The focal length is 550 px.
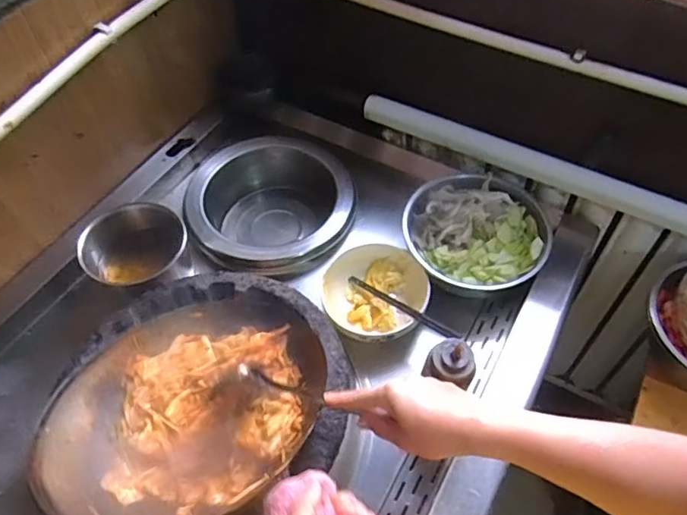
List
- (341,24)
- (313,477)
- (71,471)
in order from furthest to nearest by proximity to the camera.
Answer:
(341,24)
(71,471)
(313,477)

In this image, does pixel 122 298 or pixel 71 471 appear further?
pixel 122 298

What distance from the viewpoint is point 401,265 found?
906 mm

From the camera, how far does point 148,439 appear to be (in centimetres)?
72.5

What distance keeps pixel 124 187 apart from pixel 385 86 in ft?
1.681

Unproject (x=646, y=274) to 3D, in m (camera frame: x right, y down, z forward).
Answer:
(0.570, 0.031, 0.995)

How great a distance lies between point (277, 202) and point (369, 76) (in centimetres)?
29.5

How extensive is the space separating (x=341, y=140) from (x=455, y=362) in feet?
2.771

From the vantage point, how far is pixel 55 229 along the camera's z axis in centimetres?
95.4

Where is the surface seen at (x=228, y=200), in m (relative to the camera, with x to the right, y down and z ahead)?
(-0.212, -0.107, 1.056)

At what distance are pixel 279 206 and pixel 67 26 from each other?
438mm

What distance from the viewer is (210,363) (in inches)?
31.18

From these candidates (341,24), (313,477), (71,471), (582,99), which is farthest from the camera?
(341,24)

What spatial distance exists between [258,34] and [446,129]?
1.309 feet

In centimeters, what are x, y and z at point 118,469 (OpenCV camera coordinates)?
(-27.5, 26.1, 70.0)

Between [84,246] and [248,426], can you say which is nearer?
[248,426]

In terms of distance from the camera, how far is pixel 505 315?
2.887 ft

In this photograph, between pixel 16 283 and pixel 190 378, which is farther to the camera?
pixel 16 283

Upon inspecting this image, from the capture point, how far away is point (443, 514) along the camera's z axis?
676 millimetres

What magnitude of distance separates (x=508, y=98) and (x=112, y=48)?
650 millimetres

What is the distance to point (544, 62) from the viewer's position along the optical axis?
2.706 ft

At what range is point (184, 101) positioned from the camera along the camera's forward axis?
108.0cm

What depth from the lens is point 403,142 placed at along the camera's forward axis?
3.499ft
